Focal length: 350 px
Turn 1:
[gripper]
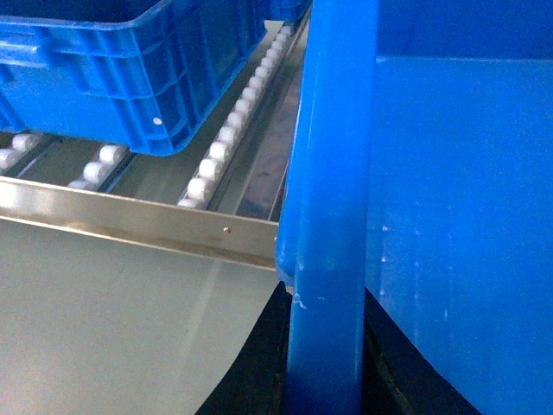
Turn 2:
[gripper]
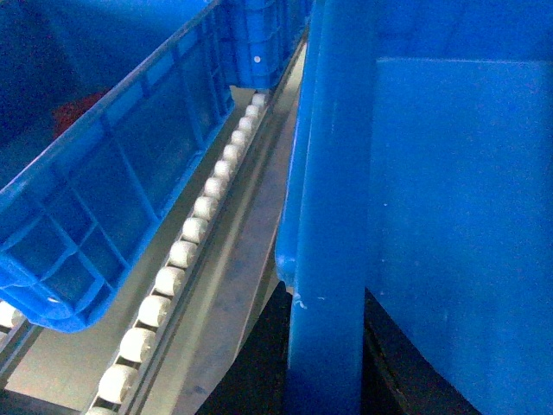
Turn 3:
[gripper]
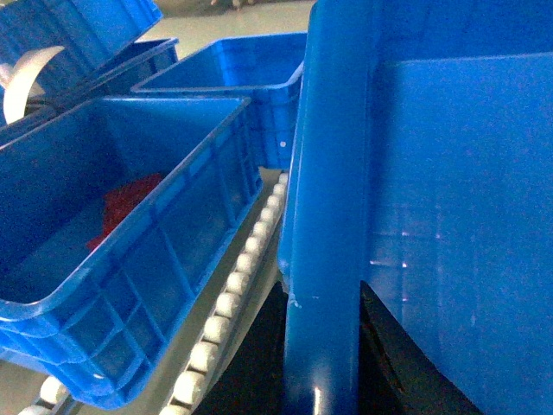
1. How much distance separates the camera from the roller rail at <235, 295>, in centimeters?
I'd estimate 45.4 centimetres.
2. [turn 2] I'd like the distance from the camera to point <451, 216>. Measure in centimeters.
24.4 centimetres.
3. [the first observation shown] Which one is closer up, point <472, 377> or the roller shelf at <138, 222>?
Pretty sure it's point <472, 377>.
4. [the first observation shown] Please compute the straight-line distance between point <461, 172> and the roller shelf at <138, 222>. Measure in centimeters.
Best guess: 34.6 centimetres.
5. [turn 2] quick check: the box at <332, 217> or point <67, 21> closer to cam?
The box at <332, 217> is nearer the lens.
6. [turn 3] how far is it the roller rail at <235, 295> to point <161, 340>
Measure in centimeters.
Approximately 10.7 centimetres.
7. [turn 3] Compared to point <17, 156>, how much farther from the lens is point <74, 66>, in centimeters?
Point <74, 66> is 19.6 centimetres farther back.
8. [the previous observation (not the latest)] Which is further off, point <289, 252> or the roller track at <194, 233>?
The roller track at <194, 233>, by depth.
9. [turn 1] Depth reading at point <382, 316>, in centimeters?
Point <382, 316> sits about 8.2 centimetres away.
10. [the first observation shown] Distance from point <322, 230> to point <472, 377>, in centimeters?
Approximately 19.2 centimetres.
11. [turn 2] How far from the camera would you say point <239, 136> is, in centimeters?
The depth is 53.5 centimetres.
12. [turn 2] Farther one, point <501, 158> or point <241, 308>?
It would be point <241, 308>.
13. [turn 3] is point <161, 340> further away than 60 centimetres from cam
no
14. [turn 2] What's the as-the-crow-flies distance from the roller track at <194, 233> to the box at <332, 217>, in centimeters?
~36.5 centimetres
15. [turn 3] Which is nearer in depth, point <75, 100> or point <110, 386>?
Point <110, 386> is nearer.
